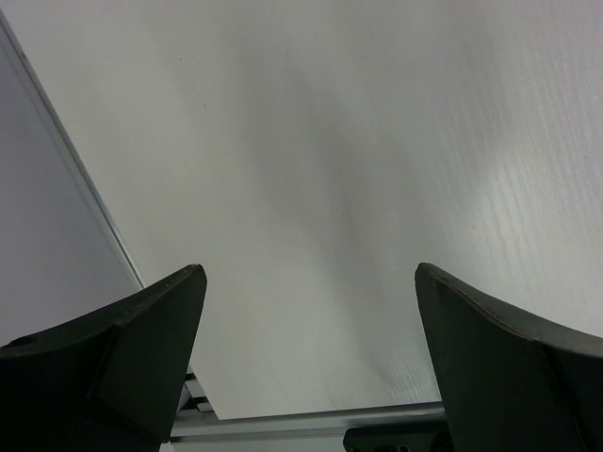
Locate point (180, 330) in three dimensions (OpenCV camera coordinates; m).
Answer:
(-0.042, 0.035, 0.122)

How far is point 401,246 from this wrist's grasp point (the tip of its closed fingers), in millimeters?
109

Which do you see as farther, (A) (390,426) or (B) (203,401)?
(B) (203,401)

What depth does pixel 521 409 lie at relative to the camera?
74 millimetres

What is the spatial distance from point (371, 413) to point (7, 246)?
341mm

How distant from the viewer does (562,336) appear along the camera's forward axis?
76 mm

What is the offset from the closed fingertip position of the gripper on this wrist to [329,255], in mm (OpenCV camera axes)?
(15, 1, 110)

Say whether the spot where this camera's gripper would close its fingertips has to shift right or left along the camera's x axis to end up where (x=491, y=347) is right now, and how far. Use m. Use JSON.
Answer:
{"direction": "right", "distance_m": 0.043}

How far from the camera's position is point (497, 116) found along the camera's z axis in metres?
0.20

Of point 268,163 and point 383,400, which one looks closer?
point 268,163

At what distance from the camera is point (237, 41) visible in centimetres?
23.3

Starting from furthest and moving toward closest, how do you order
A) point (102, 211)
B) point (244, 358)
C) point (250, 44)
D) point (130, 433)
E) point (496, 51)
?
point (102, 211), point (244, 358), point (250, 44), point (496, 51), point (130, 433)

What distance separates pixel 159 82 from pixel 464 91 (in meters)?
0.20

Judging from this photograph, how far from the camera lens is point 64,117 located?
30.2 centimetres

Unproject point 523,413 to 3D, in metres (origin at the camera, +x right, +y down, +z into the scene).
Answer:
(0.044, 0.038, 0.074)

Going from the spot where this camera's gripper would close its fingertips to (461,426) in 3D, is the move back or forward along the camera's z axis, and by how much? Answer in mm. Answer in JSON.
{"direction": "back", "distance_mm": 44}

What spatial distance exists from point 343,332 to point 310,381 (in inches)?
2.37

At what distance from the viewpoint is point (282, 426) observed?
1.088 feet

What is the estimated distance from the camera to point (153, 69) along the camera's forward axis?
0.851 ft

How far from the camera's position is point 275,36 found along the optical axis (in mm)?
224

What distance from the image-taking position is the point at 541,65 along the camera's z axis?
18.4cm

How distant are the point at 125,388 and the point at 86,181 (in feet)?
1.05

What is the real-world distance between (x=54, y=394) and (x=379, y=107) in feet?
0.66

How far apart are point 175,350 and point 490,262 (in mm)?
188

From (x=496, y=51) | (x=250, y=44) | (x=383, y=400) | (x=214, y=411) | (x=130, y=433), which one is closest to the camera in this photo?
(x=130, y=433)

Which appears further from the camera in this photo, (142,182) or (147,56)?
(142,182)

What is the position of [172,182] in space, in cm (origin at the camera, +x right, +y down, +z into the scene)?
(-10.4, -3.5, 28.5)
